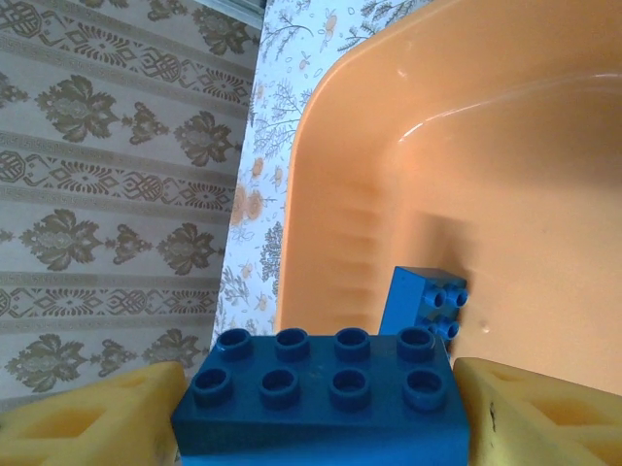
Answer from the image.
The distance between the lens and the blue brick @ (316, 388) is 84 millimeters.
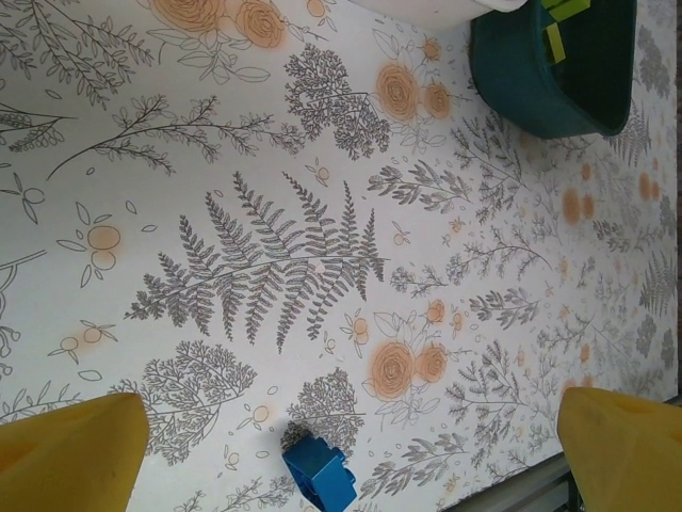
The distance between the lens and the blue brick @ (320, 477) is 215 millimeters.
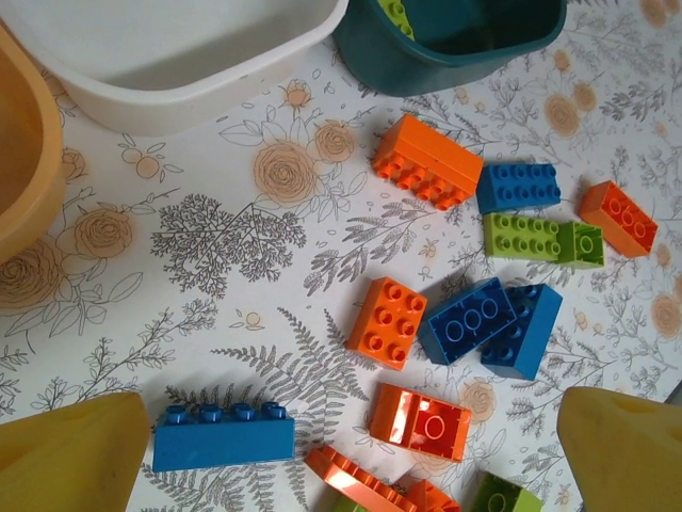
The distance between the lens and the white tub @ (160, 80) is 236 millimeters.
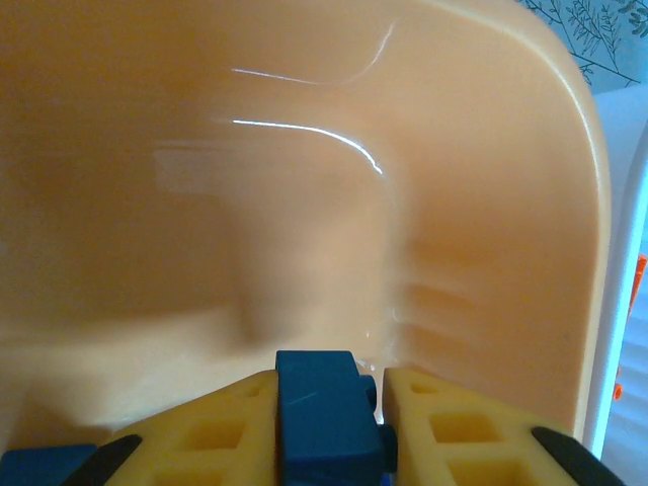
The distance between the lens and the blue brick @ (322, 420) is 77 millimeters.
